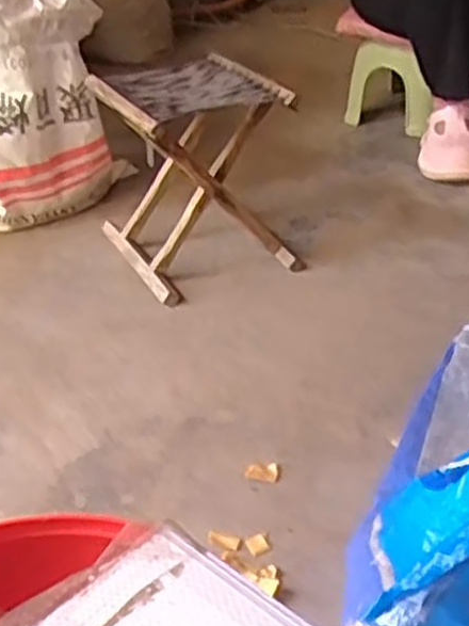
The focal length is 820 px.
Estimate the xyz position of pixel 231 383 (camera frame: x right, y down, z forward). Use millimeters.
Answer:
(-4, 99, 1141)

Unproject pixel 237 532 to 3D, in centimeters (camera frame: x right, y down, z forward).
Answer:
(0.3, 25.3, 93.2)

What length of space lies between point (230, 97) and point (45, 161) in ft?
1.426

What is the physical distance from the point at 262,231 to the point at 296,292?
0.142 metres

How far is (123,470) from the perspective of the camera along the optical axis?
1013 mm

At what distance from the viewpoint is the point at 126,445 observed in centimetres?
105.5

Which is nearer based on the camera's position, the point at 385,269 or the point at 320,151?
the point at 385,269

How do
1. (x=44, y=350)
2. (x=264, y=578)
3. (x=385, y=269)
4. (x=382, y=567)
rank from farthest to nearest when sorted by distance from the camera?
(x=385, y=269) > (x=44, y=350) > (x=264, y=578) > (x=382, y=567)

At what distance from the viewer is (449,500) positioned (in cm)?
66.1

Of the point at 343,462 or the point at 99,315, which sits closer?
the point at 343,462

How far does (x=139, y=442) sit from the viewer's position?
1.058 meters

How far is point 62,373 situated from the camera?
1.184 m

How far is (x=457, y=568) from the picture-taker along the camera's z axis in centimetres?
51.6

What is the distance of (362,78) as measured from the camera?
6.225ft

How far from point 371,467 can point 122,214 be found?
0.859m

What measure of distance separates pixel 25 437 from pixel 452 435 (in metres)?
0.550

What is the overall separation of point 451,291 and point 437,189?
362 millimetres

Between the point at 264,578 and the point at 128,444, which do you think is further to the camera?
the point at 128,444

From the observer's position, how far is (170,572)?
43.3 cm

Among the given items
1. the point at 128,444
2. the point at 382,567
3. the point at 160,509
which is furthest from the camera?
the point at 128,444

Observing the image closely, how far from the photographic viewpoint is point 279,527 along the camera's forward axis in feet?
3.074

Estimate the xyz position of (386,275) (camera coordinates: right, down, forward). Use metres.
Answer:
(0.248, -0.060, 1.371)

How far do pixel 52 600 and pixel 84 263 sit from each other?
1.071 m
